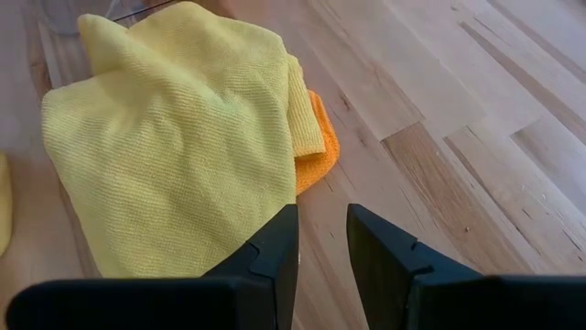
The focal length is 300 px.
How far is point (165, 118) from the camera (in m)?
0.176
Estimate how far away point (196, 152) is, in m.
0.172
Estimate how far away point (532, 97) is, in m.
0.243
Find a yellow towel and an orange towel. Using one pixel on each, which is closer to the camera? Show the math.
Yellow towel: pixel (174, 141), depth ≈ 17.3 cm
Orange towel: pixel (314, 165), depth ≈ 20.3 cm
Compare the depths: 17.3 < 20.3
Answer: yellow towel
